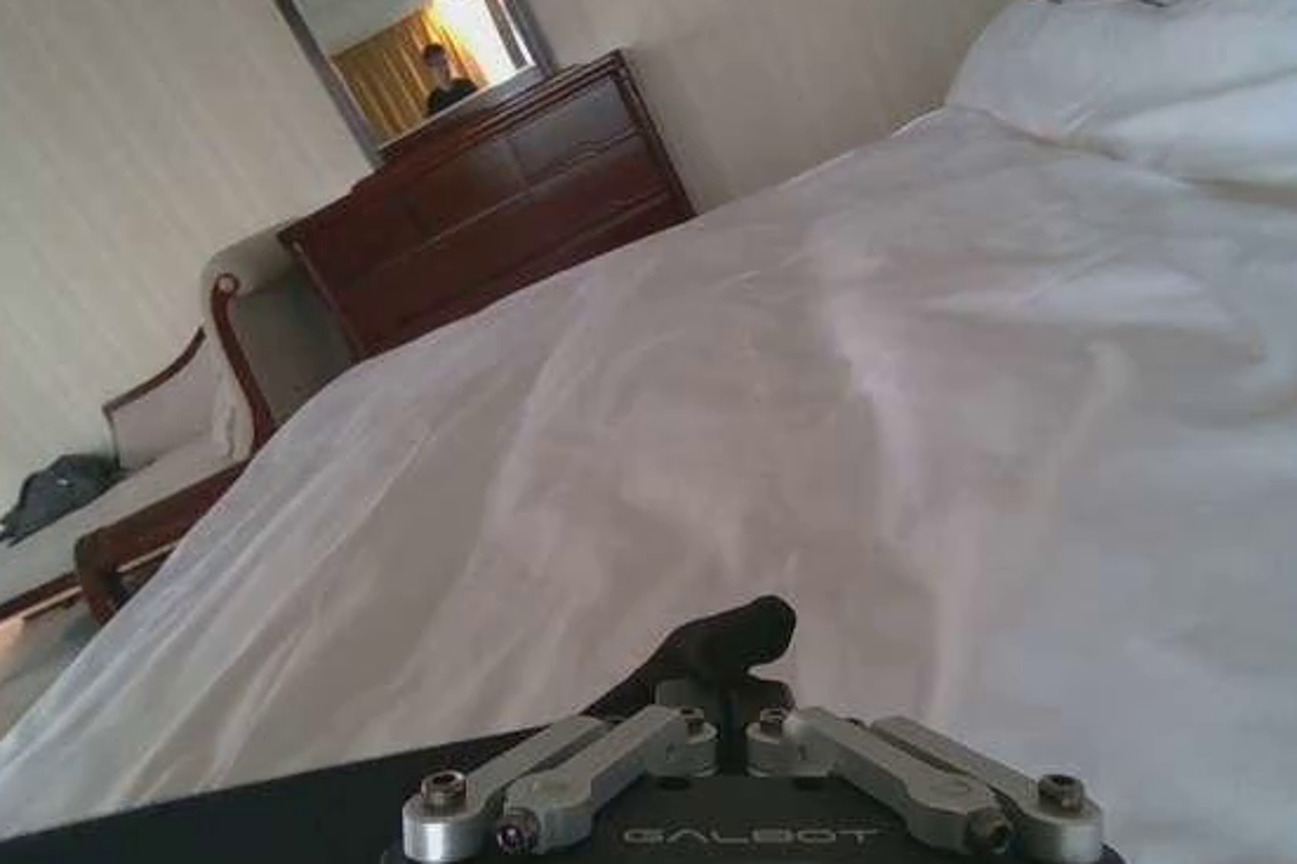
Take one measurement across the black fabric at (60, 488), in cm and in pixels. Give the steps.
True size ≈ 45.7 cm
Opposite edges: (0, 524), (111, 458)
Size in the image = √((111 − 0)² + (524 − 458)²) = 129 px
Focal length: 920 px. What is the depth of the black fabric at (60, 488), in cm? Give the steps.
Depth = focal length × true size ÷ size in the image = 920 × 45.7 ÷ 129 = 325.9 cm
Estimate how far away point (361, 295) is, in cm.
284.1
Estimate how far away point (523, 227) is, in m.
2.749
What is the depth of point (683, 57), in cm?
297.9
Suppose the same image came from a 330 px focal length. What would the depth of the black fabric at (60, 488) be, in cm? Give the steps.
Depth = focal length × true size ÷ size in the image = 330 × 45.7 ÷ 129 = 116.9 cm
